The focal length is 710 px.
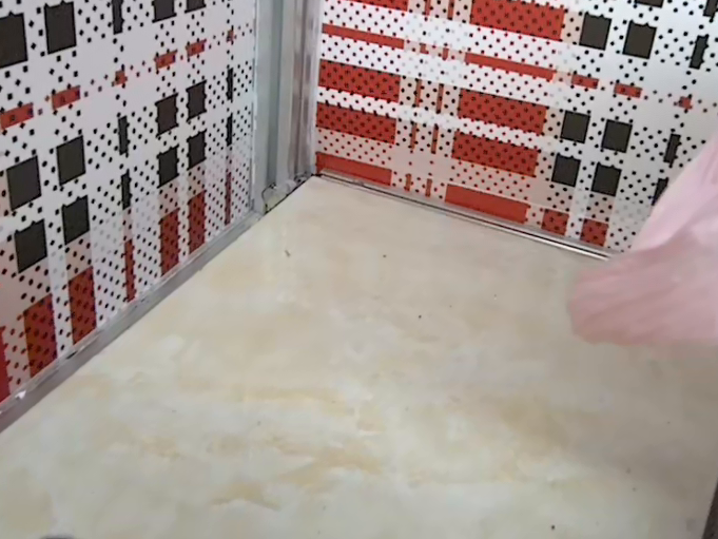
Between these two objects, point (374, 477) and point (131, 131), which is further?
point (131, 131)

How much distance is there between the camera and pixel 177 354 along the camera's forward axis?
379mm

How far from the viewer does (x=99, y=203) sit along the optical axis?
42.7cm

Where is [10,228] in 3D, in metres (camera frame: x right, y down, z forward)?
(-0.172, -0.022, 0.372)

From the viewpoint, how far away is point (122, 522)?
297mm

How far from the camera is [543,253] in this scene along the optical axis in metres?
0.482

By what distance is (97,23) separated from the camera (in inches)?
15.03

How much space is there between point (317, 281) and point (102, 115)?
0.151 metres

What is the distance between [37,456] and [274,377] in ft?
0.346

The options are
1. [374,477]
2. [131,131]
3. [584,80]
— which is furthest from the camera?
[584,80]

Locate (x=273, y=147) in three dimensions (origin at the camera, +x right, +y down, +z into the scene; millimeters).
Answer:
(-66, -94, 570)

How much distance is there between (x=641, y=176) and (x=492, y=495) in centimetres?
28.8

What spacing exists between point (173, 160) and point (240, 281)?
102 mm

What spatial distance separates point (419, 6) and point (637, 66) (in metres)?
0.162

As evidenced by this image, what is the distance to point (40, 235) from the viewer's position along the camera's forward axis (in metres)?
0.393

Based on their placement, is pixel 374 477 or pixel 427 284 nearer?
pixel 374 477

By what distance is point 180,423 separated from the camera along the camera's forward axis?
0.339 m

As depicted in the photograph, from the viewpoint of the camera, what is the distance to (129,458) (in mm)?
323

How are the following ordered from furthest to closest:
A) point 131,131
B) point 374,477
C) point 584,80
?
point 584,80 → point 131,131 → point 374,477

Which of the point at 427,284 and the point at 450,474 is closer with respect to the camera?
the point at 450,474

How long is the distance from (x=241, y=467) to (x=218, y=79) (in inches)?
10.78

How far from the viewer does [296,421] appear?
344mm

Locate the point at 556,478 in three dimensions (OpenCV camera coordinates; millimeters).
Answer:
(89, 85, 324)
